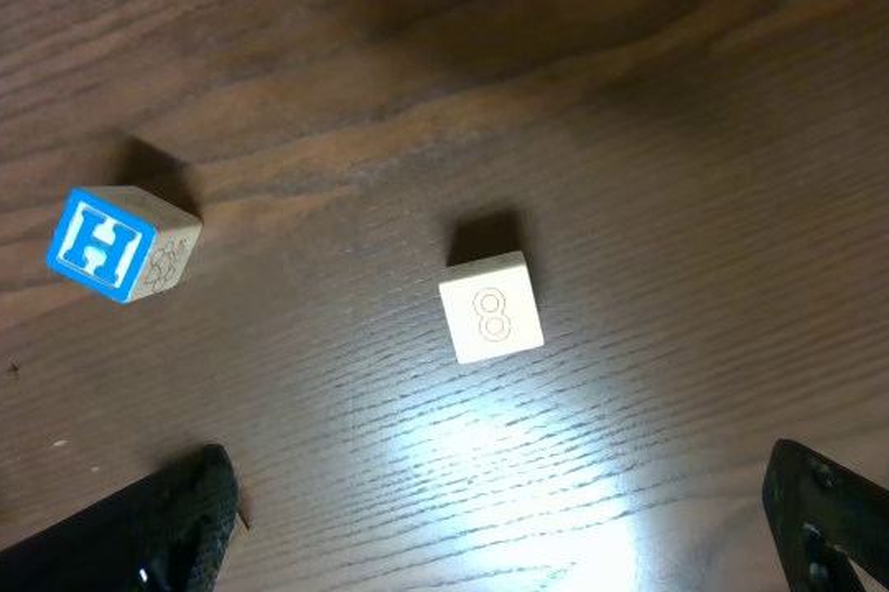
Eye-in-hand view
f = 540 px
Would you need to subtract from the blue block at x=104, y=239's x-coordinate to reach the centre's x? no
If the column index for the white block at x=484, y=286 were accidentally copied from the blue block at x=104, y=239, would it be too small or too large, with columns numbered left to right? too small
